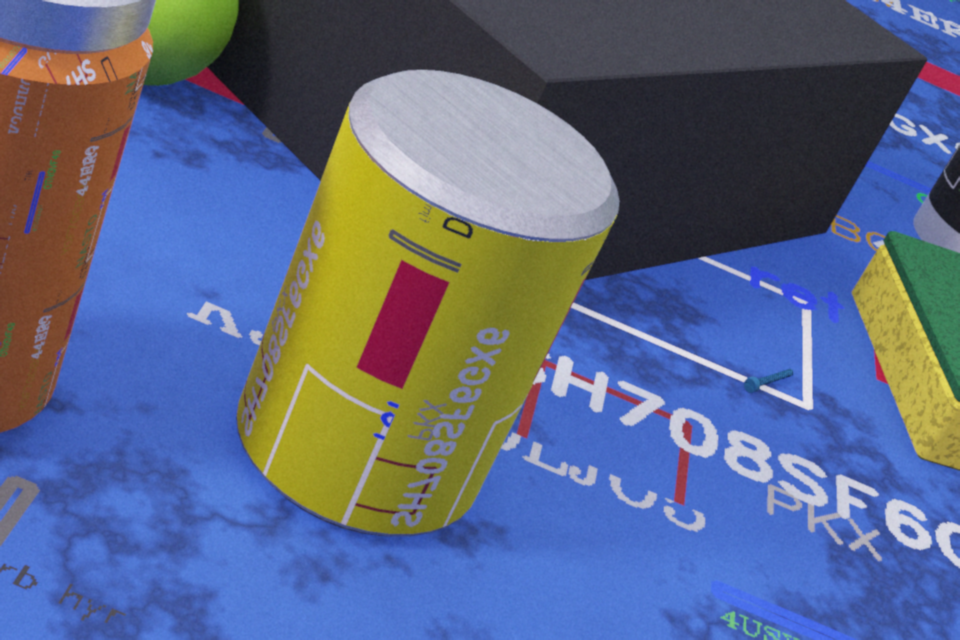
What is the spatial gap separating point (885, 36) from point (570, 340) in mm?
215

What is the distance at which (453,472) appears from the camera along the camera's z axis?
42.3 centimetres

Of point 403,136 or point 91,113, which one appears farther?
point 403,136

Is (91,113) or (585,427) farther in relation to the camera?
(585,427)

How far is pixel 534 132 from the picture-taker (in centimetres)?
41.4

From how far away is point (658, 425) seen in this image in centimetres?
53.1

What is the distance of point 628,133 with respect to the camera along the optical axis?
21.37 inches

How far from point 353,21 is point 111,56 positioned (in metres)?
0.206

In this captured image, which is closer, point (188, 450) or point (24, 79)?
point (24, 79)

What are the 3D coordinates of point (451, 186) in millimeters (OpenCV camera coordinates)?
(-7, -32, 374)

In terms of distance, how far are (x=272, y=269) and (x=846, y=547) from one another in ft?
0.686

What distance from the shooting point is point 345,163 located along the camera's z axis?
39.0 centimetres

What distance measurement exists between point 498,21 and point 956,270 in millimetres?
238

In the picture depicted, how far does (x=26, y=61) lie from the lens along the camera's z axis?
0.340m

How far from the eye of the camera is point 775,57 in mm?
588

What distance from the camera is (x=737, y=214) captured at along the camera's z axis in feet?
2.089

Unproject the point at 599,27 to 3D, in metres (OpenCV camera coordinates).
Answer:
(0.041, -0.101, 0.545)

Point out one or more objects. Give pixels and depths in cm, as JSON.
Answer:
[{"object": "can", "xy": [421, 300], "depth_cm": 38.6}, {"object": "box", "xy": [633, 79], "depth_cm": 52.3}]
